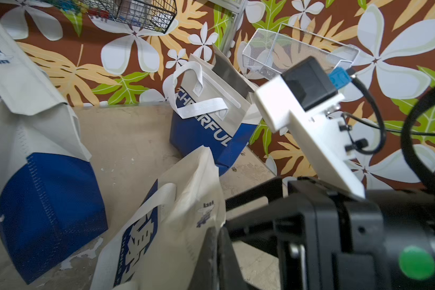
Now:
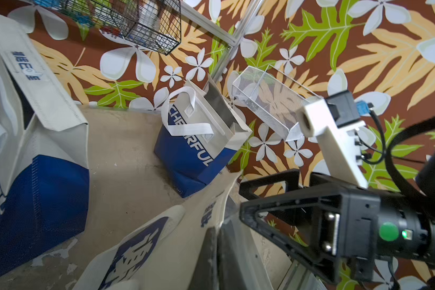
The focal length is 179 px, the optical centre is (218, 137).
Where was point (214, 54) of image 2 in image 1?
[218, 27]
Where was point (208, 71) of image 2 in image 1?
[214, 48]
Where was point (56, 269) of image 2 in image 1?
[85, 270]
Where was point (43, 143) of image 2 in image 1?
[34, 139]
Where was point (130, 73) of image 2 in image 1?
[133, 64]
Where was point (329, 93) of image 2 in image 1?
[360, 38]
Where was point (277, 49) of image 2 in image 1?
[289, 2]
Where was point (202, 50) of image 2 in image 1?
[204, 24]
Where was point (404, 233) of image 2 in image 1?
moved
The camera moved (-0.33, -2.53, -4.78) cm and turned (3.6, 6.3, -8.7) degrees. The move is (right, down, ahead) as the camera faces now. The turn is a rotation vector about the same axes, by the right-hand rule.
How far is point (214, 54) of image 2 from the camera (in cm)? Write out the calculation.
In image 1: (218, 27)
Lens distortion: small, but non-square pixels can throw off triangulation
Depth ≈ 79.3 cm
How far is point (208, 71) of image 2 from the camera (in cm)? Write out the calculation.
In image 1: (214, 48)
Lens distortion: small, but non-square pixels can throw off triangulation
Depth ≈ 84.5 cm
